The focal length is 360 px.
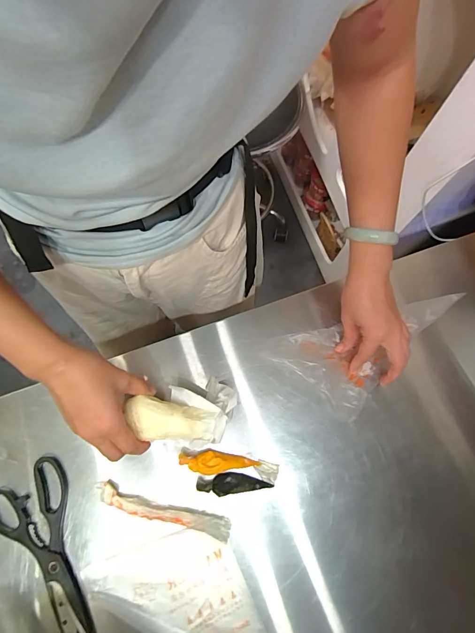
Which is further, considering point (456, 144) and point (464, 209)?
point (464, 209)

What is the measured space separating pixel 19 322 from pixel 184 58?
0.250 meters

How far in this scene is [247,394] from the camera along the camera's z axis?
46.6 cm

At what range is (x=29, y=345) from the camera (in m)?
0.318

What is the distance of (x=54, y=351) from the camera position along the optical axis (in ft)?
1.084

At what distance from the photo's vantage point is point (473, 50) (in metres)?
0.538

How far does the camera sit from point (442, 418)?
0.966 metres

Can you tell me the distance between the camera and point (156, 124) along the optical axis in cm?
21.4

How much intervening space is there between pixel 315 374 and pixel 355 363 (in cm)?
6.0

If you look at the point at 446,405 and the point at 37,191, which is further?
the point at 446,405

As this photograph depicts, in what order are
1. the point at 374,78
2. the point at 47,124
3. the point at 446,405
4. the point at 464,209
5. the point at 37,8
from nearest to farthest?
1. the point at 37,8
2. the point at 47,124
3. the point at 374,78
4. the point at 464,209
5. the point at 446,405

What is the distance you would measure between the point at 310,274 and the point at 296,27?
1256 mm

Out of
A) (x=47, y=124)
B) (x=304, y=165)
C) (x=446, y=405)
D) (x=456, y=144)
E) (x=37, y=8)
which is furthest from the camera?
(x=304, y=165)

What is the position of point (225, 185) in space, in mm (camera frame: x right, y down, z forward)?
(-13, -142, 387)

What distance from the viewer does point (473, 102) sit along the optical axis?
566mm

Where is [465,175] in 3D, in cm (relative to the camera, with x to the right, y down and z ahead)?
(43.2, -26.8, 67.5)

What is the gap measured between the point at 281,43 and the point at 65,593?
1.794ft

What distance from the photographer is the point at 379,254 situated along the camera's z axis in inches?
16.43

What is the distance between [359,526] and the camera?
434 mm

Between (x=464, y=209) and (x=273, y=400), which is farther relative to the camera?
(x=464, y=209)

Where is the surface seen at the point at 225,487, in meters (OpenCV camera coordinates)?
(-0.015, 0.202, 0.421)

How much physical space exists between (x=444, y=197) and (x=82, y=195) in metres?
0.746

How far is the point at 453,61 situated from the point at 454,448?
863 millimetres
